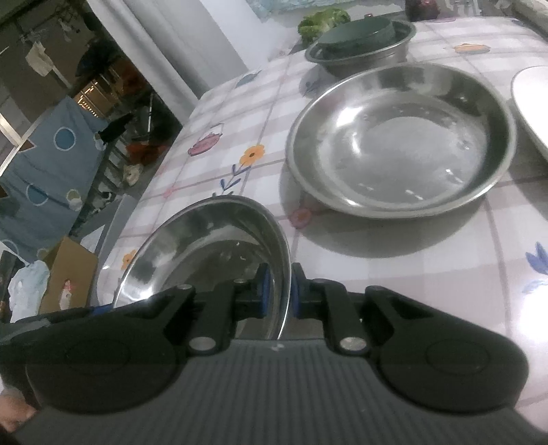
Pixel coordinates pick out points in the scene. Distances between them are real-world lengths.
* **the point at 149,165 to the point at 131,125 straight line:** 46.1 cm
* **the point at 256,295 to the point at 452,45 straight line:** 42.6 cm
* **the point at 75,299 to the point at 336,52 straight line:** 71.5 cm
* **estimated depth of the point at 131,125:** 198.3 cm
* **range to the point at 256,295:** 9.2 cm
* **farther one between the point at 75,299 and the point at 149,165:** The point at 149,165
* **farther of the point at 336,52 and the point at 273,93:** The point at 273,93
